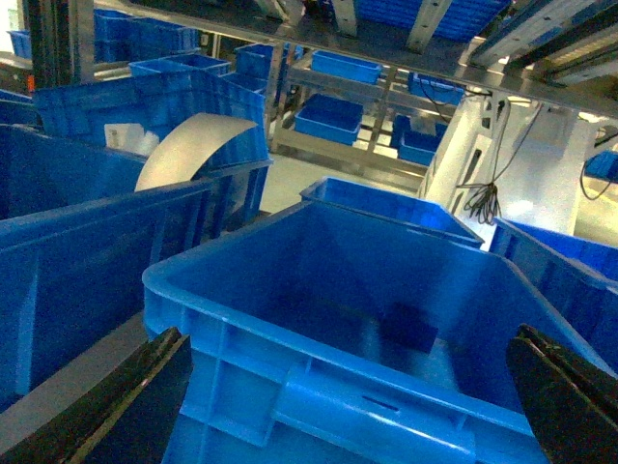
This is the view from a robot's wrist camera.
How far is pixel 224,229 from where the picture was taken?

844mm

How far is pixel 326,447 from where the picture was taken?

230mm

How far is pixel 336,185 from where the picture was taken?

1044mm

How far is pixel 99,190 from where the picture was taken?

623mm

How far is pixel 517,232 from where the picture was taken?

860mm

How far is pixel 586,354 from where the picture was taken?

299mm

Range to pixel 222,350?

226mm

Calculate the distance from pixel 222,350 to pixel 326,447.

85mm

